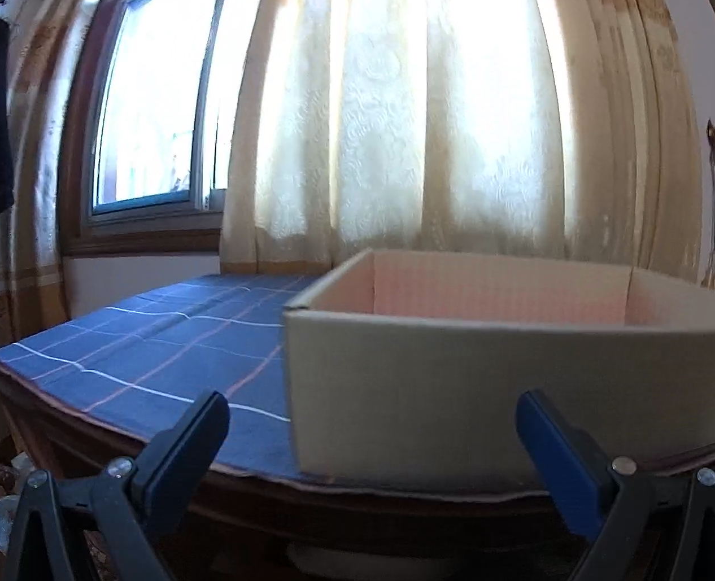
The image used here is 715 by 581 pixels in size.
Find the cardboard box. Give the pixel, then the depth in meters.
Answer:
(533, 376), 0.123 meters

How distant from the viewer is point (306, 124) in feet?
2.078

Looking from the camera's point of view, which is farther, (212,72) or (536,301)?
(212,72)

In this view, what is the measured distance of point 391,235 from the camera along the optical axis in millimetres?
677

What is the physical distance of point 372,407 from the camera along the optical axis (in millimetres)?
137

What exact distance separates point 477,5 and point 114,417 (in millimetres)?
862

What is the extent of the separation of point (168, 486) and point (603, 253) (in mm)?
780

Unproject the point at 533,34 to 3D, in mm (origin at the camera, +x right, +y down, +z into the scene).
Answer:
(353, -530, 494)

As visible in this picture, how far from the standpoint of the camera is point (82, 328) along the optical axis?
1.099 ft

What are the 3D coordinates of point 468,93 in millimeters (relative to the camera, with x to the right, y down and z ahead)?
(212, -385, 570)

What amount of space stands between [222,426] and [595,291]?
44.2cm

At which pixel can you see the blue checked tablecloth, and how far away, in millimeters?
(154, 343), 315 millimeters

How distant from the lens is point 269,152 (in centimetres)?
67.4

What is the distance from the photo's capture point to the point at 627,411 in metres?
0.120

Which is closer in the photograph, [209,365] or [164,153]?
[209,365]

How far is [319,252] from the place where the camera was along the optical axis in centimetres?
70.9

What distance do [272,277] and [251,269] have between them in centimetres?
7.9

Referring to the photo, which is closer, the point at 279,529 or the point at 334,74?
the point at 279,529

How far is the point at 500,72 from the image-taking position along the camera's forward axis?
0.543m
